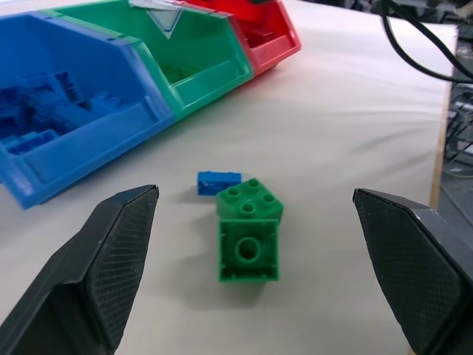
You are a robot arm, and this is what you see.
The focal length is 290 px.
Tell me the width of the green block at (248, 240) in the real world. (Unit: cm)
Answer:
~3.0 cm.
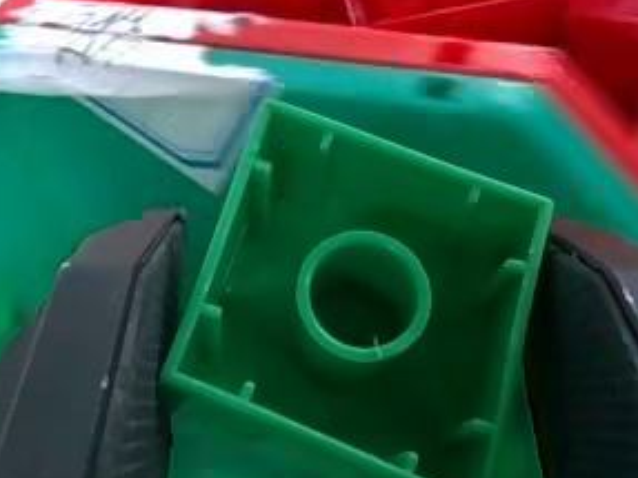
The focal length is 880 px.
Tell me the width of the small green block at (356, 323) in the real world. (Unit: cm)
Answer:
~3.2 cm.
